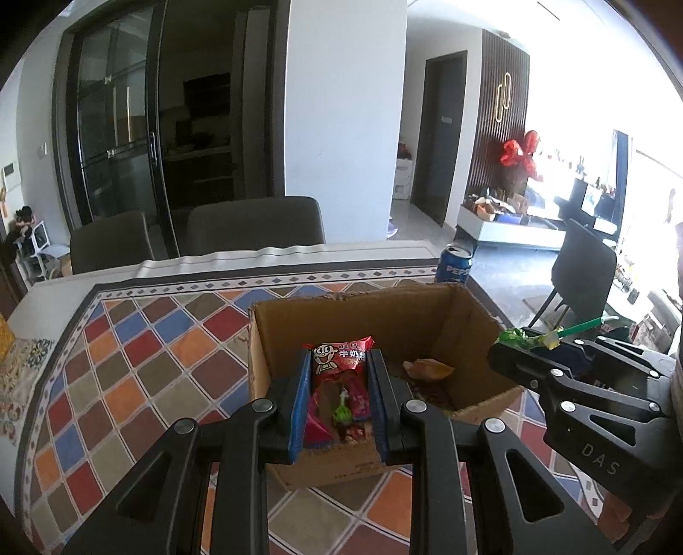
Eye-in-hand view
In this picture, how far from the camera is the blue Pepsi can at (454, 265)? 43.6 cm.
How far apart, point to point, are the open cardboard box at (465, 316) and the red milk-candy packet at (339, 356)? 21.6 cm.
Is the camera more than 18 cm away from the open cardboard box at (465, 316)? Yes.
